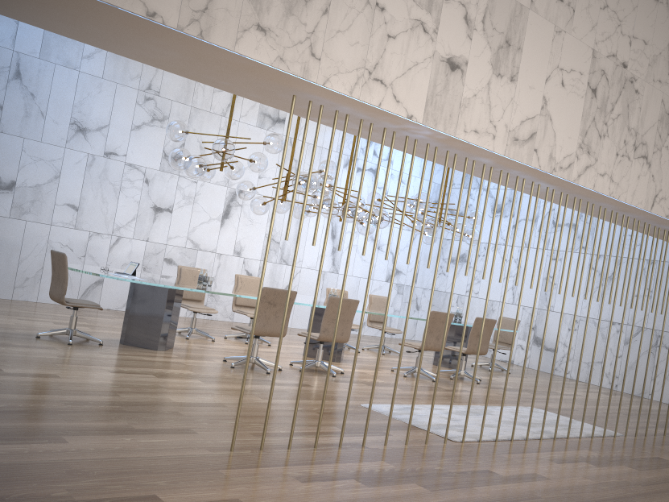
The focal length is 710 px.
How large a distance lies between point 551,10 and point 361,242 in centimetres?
971

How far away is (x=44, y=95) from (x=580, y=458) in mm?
9358

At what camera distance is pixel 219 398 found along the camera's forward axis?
6.48 metres

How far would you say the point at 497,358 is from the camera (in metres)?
15.4

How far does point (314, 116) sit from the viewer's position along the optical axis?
5.71m

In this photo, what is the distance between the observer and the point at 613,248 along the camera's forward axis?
13.7 meters

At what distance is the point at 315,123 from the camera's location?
14517mm

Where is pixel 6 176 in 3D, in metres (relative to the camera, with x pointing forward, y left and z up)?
(11.04, 4.99, 1.14)

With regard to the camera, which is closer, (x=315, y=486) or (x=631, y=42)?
(x=315, y=486)

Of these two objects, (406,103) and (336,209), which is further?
(336,209)

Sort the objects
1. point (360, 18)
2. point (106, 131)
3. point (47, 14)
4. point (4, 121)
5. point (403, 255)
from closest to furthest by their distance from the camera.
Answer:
point (47, 14) < point (360, 18) < point (4, 121) < point (106, 131) < point (403, 255)

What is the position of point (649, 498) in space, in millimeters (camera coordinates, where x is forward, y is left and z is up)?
(5451, -2437, -1914)

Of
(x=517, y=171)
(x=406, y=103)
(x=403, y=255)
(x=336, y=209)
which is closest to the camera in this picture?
(x=406, y=103)

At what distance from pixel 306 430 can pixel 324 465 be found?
0.94 m

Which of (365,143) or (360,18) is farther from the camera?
(365,143)

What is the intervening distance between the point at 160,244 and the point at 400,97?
8.40 meters

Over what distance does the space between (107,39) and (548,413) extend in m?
6.82

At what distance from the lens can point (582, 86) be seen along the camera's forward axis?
21.4 ft

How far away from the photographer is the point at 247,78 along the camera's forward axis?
4.87m

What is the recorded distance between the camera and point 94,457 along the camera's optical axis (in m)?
4.22

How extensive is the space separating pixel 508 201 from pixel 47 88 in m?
9.59

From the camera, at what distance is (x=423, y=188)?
1660cm

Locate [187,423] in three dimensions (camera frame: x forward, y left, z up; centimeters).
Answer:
(538, 110, -129)
